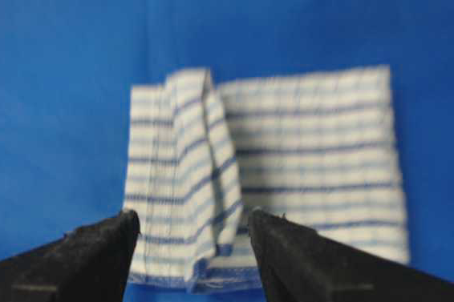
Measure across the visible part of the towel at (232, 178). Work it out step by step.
Actual span: about 17.9 cm
Endpoints: (125, 185), (397, 168)
Span in the image = sqrt((397 - 125)^2 + (185 - 168)^2) = 273 px
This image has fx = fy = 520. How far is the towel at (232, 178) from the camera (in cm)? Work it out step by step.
Depth = focal length * actual span / span in the image = 520 * 17.9 / 273 = 34.1 cm
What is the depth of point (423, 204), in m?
0.340
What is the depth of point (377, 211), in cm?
33.2
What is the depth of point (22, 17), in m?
0.408
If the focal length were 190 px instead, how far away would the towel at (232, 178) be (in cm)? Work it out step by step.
Depth = focal length * actual span / span in the image = 190 * 17.9 / 273 = 12.5 cm
